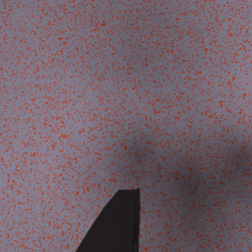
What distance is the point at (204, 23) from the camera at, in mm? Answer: About 273 millimetres from the camera.
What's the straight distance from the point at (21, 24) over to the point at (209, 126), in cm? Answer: 20.9 centimetres
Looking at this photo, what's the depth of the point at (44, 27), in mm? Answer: Somewhere near 305 millimetres.
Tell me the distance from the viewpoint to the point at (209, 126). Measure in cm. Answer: Its depth is about 25.5 centimetres.
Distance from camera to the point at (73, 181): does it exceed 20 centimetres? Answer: yep
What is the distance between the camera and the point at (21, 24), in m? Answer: Somewhere near 0.311 metres.
